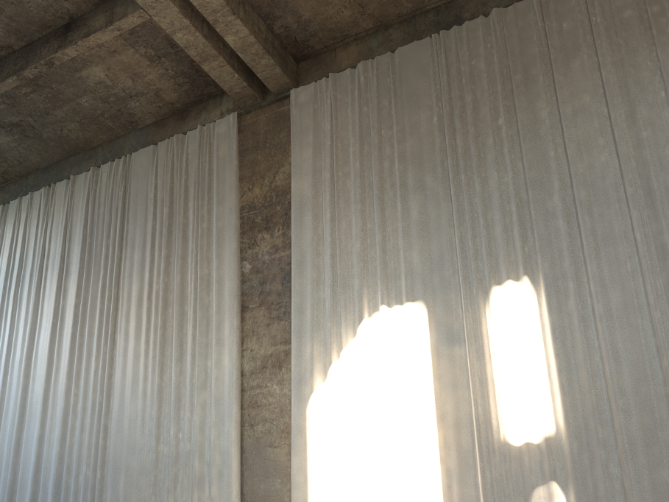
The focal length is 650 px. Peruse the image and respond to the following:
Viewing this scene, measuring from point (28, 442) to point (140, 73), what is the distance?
22.4ft

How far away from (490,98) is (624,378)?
4334 millimetres

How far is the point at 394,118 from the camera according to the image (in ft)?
33.2

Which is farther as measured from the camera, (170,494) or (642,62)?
(170,494)

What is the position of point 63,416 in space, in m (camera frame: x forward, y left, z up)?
(10.91, 4.72, -2.87)

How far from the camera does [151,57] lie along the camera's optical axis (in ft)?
37.8

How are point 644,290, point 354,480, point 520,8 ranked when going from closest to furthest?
point 644,290 → point 354,480 → point 520,8

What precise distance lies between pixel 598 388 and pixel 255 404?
4.78m

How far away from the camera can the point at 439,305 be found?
855 cm

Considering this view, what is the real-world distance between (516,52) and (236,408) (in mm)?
6471

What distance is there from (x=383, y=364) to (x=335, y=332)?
3.14 ft

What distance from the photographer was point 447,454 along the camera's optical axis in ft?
25.3

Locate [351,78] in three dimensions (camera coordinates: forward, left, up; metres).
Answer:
(10.84, -0.27, 2.73)

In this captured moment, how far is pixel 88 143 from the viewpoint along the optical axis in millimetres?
13555

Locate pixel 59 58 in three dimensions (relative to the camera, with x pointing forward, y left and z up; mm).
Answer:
(10696, 4370, 3031)

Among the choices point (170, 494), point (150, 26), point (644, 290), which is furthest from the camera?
point (150, 26)

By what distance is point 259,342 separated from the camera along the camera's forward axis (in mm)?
9849

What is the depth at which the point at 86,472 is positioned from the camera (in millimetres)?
10204

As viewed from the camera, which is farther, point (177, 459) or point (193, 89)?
point (193, 89)

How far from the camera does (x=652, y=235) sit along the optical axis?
7.72m

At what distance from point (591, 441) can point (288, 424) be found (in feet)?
13.3

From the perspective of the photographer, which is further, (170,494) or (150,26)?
(150,26)

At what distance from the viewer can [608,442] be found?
700 cm
